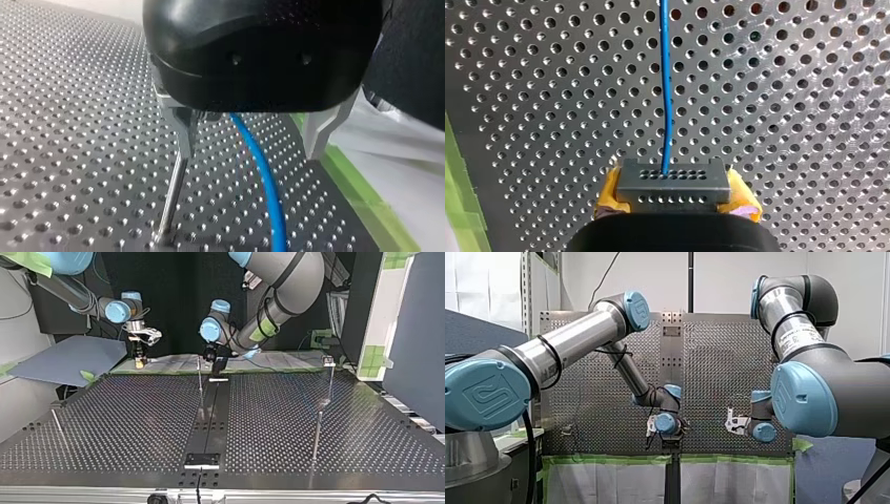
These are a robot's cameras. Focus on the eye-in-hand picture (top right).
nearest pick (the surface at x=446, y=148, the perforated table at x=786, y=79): perforated table at x=786, y=79
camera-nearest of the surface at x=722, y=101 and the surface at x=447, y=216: surface at x=722, y=101
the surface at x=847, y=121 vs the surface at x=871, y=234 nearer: surface at x=847, y=121
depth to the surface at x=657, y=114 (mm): 285
